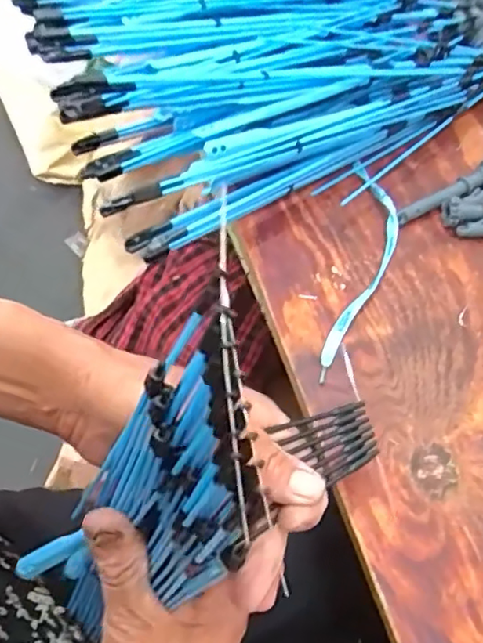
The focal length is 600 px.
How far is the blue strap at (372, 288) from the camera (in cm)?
41.4
